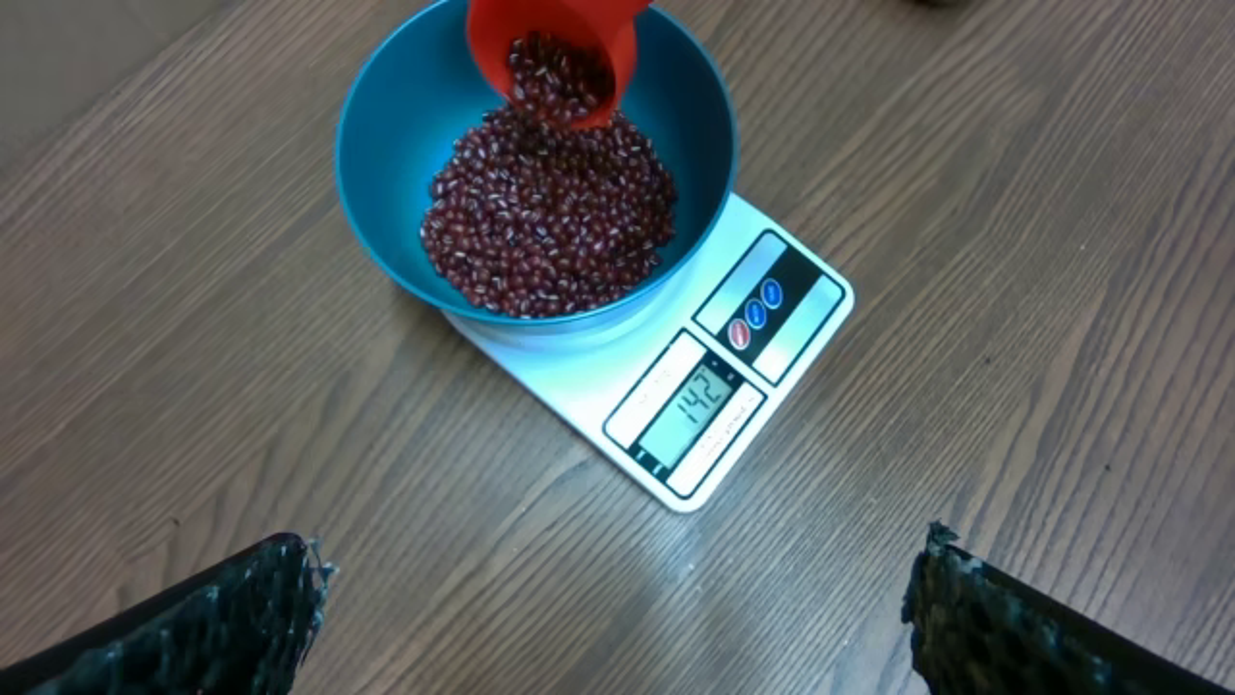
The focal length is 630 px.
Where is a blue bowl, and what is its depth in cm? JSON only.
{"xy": [421, 97], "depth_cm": 29.8}
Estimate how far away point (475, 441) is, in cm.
32.5
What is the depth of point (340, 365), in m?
0.34
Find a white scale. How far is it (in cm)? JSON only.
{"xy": [666, 375], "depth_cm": 31.3}
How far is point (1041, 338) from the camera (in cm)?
33.9
